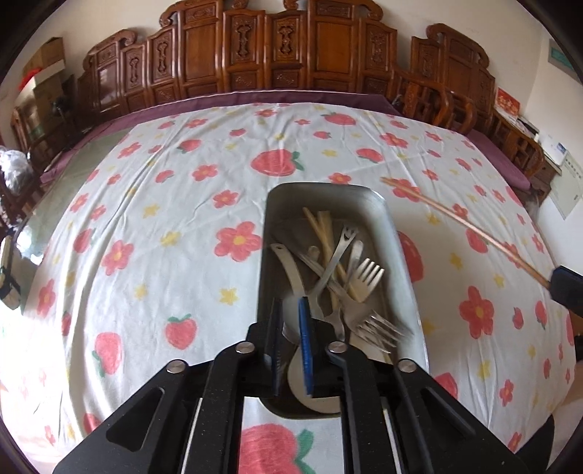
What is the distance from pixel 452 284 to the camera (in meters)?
0.218

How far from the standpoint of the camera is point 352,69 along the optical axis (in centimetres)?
86.3

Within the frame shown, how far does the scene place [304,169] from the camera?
1.074ft

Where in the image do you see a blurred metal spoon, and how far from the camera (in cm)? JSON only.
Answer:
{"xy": [292, 270], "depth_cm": 20.0}

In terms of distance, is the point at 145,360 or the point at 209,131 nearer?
the point at 145,360

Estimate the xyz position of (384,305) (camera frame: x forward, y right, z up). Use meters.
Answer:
(0.204, 0.092, -0.057)

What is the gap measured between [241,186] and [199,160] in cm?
11.8

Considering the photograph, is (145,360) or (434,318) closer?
(145,360)

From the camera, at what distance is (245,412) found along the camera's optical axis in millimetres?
148

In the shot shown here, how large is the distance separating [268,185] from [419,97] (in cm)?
86.6

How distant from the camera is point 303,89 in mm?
963

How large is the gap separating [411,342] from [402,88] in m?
1.166

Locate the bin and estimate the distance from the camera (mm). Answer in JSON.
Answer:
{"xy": [381, 234], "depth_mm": 221}

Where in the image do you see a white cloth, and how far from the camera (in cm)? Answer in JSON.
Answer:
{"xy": [153, 233], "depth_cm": 25.3}

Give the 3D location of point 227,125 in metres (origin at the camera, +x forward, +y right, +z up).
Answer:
(0.425, -0.140, 0.268)

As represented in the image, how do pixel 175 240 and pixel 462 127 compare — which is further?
pixel 462 127

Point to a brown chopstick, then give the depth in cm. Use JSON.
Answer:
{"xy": [466, 226], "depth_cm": 27.5}

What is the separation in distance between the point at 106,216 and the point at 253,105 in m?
0.447

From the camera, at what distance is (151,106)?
0.954 m

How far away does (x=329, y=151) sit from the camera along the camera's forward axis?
0.363 meters

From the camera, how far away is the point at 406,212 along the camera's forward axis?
0.283 m
